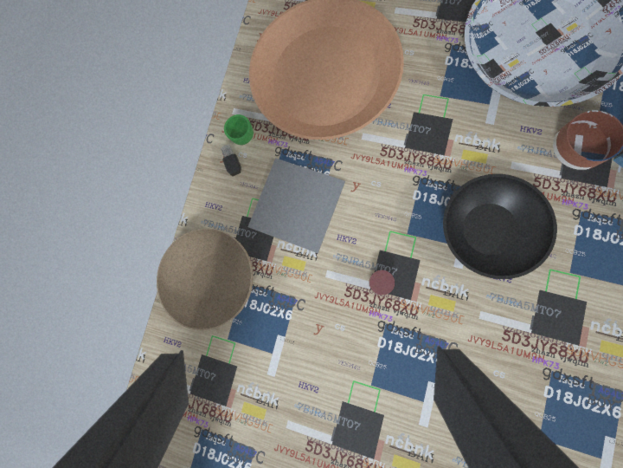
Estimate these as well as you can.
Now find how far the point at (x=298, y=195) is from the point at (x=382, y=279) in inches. 5.5 inches
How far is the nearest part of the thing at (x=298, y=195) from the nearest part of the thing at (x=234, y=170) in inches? 1.4 inches
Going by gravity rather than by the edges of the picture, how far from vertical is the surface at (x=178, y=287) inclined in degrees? 49 deg
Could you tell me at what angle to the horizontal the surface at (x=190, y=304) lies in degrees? 38 deg
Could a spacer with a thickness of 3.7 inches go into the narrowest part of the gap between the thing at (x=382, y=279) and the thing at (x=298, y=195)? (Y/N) N
